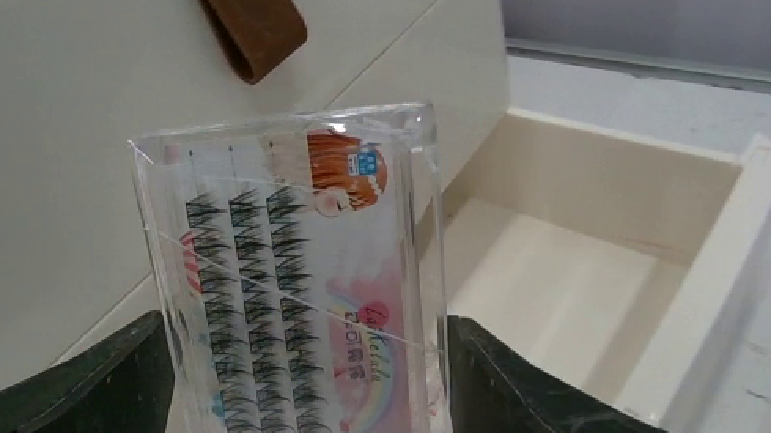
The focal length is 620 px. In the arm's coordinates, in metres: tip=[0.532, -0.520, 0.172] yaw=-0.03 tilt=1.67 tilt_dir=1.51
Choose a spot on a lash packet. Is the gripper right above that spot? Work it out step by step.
Lash packet: at (293, 227)
Spot straight below the gripper: (310, 330)
Offset right in the image ≈ 0.008 m, after correcting for the viewing angle (in raw pixels, the point is left of the landing spot)
Offset up in the image ≈ -0.003 m
Image right, in the arm's axes = (cos(yaw), sin(yaw)) = (cos(-0.03), sin(-0.03)) = (1.000, -0.030)
Image up, in the arm's axes = (-sin(yaw), cos(yaw)) = (0.030, 1.000)
Move = offset right × image right + offset up × image up = 0.008 × (1.000, -0.030) + (-0.003) × (0.030, 1.000) = (0.008, -0.003) m
Goal = tip + move = (0.532, -0.520) + (0.008, -0.003) = (0.540, -0.523) m
Distance to move = √(0.008² + (-0.003)²) = 0.009 m
Lined up (within 0.02 m)? 0.009 < 0.02, so yes
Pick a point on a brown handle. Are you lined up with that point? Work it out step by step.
Brown handle: at (255, 19)
Spot straight below the gripper: (310, 330)
Offset right in the image ≈ 0.001 m
Offset up in the image ≈ 0.060 m
Image right, in the arm's axes = (cos(yaw), sin(yaw)) = (cos(-0.03), sin(-0.03)) = (1.000, -0.030)
Image up, in the arm's axes = (-sin(yaw), cos(yaw)) = (0.030, 1.000)
Move = offset right × image right + offset up × image up = 0.001 × (1.000, -0.030) + 0.060 × (0.030, 1.000) = (0.003, 0.060) m
Goal = tip + move = (0.532, -0.520) + (0.003, 0.060) = (0.535, -0.460) m
Distance to move = √(0.003² + 0.060²) = 0.060 m
Lined up (within 0.02 m)? 0.060 ≥ 0.02, so no
